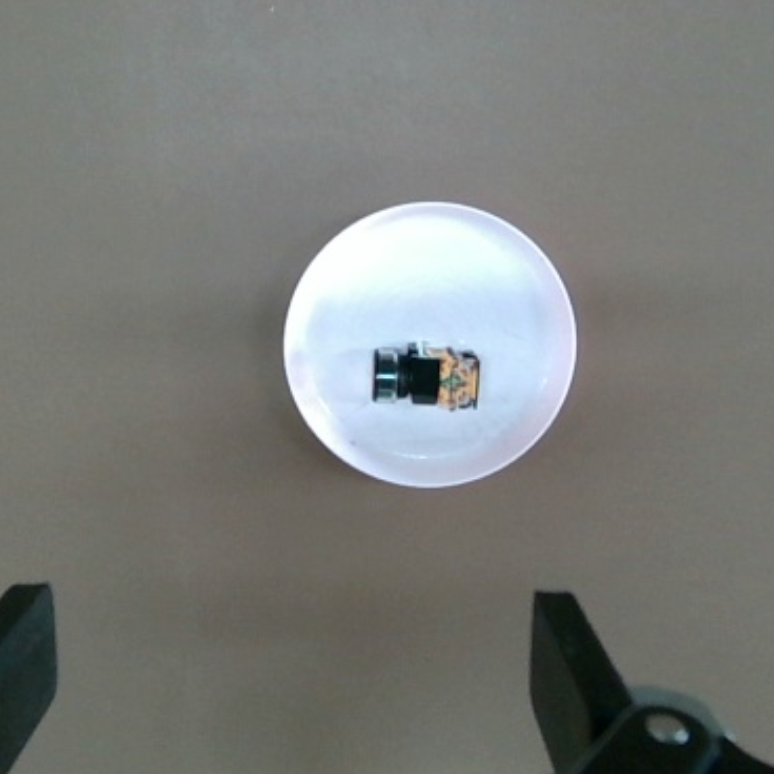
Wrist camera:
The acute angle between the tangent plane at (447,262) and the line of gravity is 87°.
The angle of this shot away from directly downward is 15°.
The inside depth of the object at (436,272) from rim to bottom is 10mm.
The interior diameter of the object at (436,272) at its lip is 171mm.
